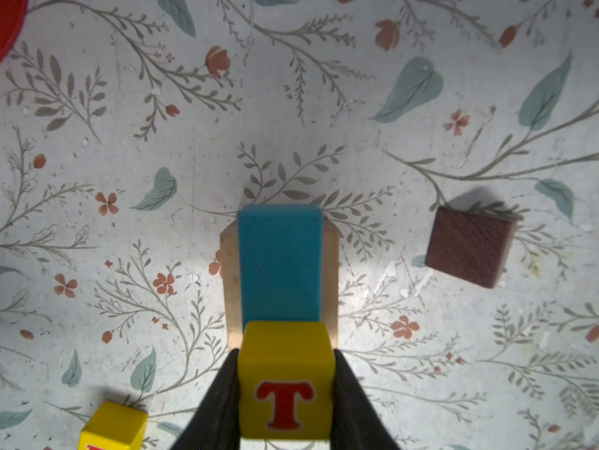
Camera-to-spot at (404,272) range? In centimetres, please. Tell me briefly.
The depth of the spot at (404,272) is 13.8cm.
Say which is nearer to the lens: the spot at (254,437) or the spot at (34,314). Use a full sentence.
Checking the spot at (254,437) against the spot at (34,314), the one with less depth is the spot at (254,437).
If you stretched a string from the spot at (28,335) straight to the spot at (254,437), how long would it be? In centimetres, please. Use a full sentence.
A straight line from the spot at (28,335) to the spot at (254,437) would be 16.3cm long.
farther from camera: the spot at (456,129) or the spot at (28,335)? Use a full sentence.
Between the spot at (456,129) and the spot at (28,335), the more distant from the lens is the spot at (28,335).
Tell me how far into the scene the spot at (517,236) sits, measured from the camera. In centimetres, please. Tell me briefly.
The spot at (517,236) sits 13.4cm from the camera.
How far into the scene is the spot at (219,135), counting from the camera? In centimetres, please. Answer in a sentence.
The distance from the camera to the spot at (219,135) comes out to 12.1cm.
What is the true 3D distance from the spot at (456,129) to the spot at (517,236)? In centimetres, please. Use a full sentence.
distance from the spot at (456,129) to the spot at (517,236) is roughly 6.1cm
